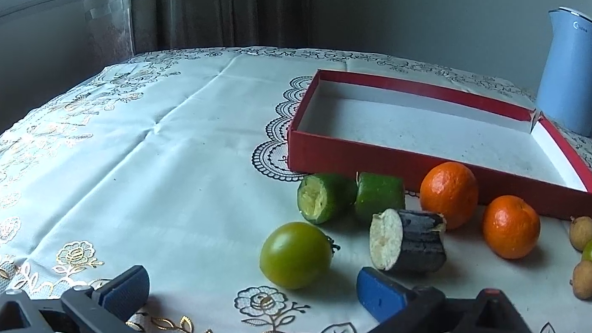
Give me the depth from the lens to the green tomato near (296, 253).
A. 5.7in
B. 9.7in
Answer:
A
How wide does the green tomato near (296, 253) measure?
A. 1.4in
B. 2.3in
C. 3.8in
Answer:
A
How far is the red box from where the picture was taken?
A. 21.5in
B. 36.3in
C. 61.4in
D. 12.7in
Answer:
D
